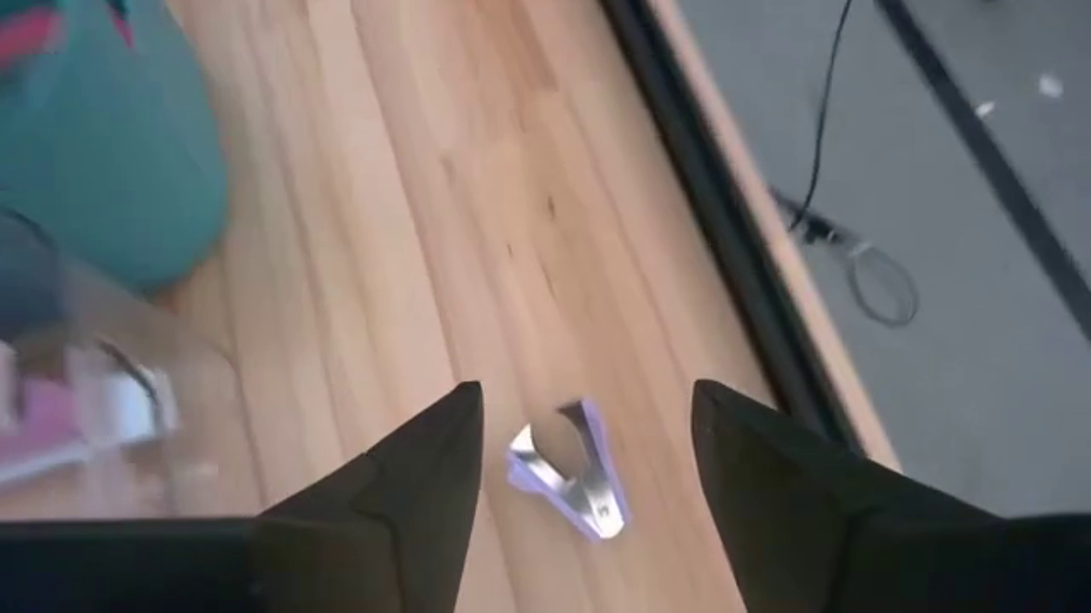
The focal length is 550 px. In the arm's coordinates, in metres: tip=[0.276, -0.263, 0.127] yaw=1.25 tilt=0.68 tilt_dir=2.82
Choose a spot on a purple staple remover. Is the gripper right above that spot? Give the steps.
Purple staple remover: at (585, 496)
Going straight down, the gripper lands at: (564, 455)
Gap right in the image ≈ 0.008 m
Gap up in the image ≈ -0.018 m
Image right, in the arm's axes = (cos(yaw), sin(yaw)) = (cos(1.25), sin(1.25)) = (0.315, 0.949)
Image up, in the arm's axes = (-sin(yaw), cos(yaw)) = (-0.949, 0.315)
Move = gap right × image right + gap up × image up = 0.008 × (0.315, 0.949) + (-0.018) × (-0.949, 0.315) = (0.020, 0.002) m
Target = tip + move = (0.276, -0.263) + (0.020, 0.002) = (0.296, -0.261) m
Length of the move = √(0.020² + 0.002²) = 0.02010 m
Lined up (within 0.02 m)? 0.02010 ≥ 0.02, so no
